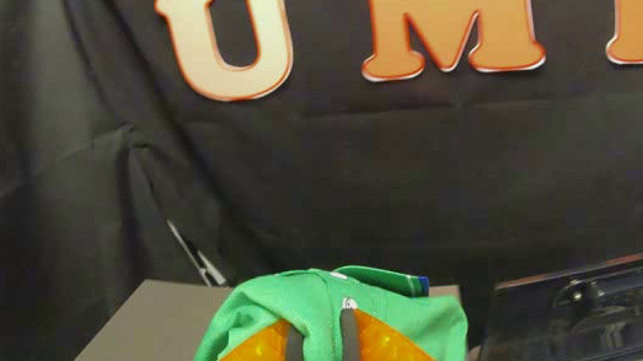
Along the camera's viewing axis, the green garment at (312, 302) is 13.7 cm out.
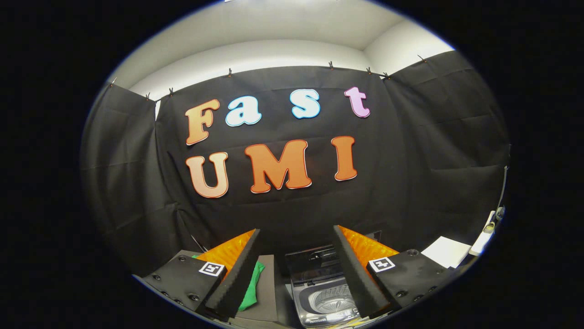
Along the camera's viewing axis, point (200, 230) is 91.0 cm out.
